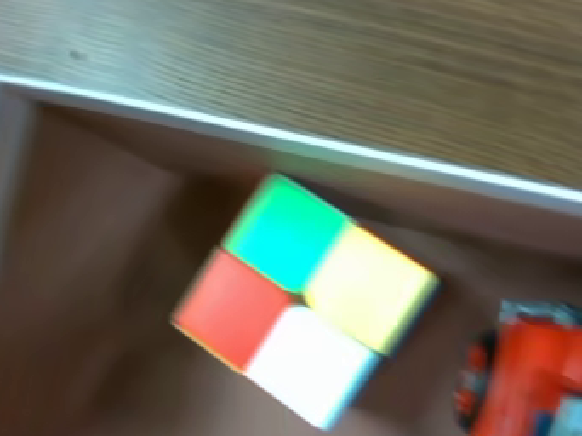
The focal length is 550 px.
> Determine whether the multicoloured two-by-two puzzle cube is wider than 1.1 in. Write 1 for yes and 0 for no.
1
> Quick one: depth of the multicoloured two-by-two puzzle cube?
I'd say 5.7 in.
